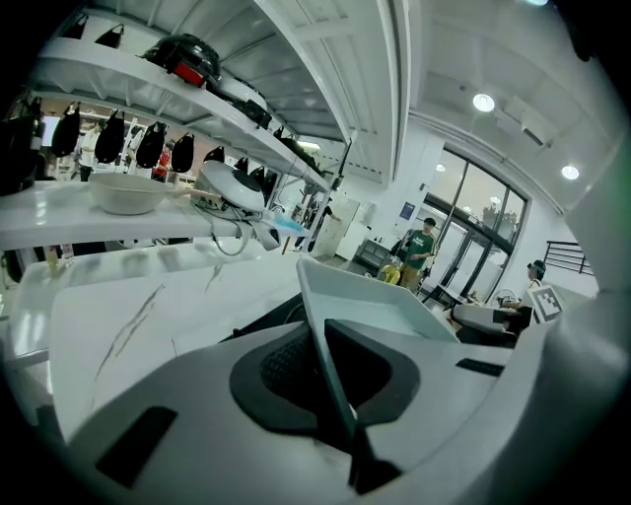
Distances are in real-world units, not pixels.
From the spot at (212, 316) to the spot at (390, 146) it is 8.9 ft.
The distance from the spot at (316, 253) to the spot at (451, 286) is 13.3 ft.
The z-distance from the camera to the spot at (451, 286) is 11.2 ft.
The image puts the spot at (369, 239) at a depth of 12.4 ft.
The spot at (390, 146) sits 6.1 ft from the camera.
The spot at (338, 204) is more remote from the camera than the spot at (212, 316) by 11.8 ft.
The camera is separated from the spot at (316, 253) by 12.7 ft.
